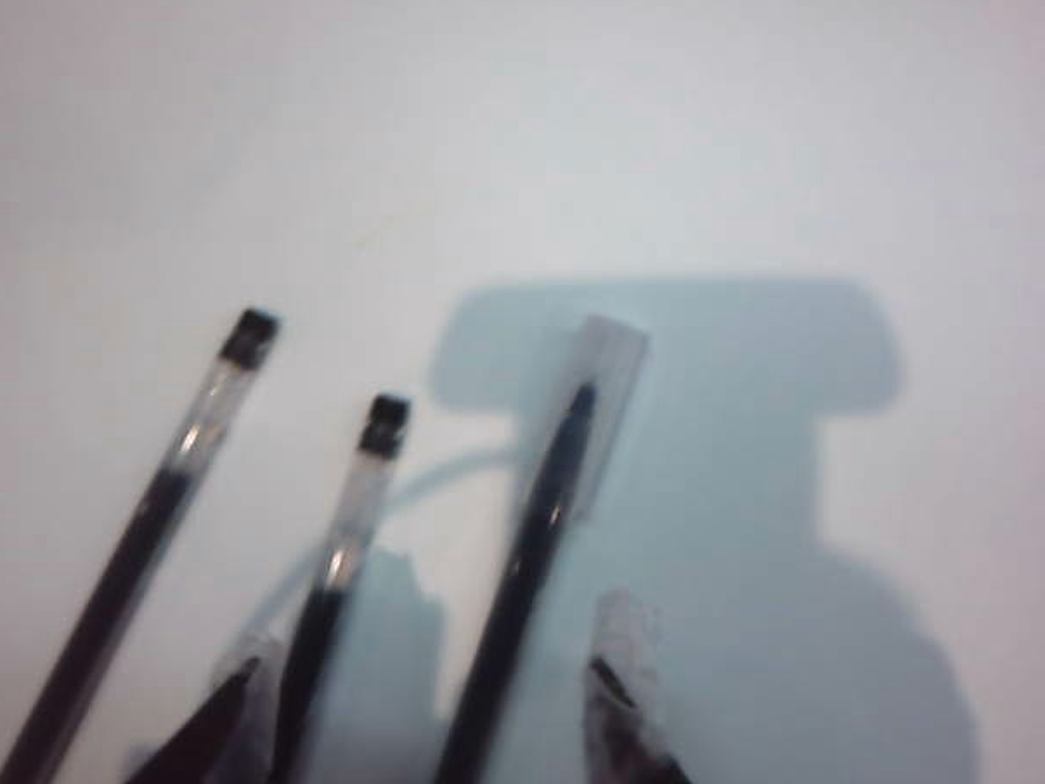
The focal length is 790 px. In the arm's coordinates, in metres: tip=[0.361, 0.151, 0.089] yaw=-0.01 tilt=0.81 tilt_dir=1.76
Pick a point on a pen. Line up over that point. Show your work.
Pen: at (64, 698)
Where the gripper would land: (510, 635)
Offset right in the image ≈ -0.090 m
Offset up in the image ≈ -0.015 m
Image right, in the arm's axes = (cos(yaw), sin(yaw)) = (cos(-0.01), sin(-0.01)) = (1.000, -0.010)
Image up, in the arm's axes = (-sin(yaw), cos(yaw)) = (0.010, 1.000)
Move = offset right · image right + offset up · image up = -0.090 · (1.000, -0.010) + (-0.015) · (0.010, 1.000) = (-0.090, -0.014) m
Goal = tip + move = (0.361, 0.151) + (-0.090, -0.014) = (0.271, 0.137) m
Length of the move = √((-0.090)² + (-0.014)²) = 0.091 m
Lined up to begin with (within 0.02 m)? 0.091 ≥ 0.02, so no
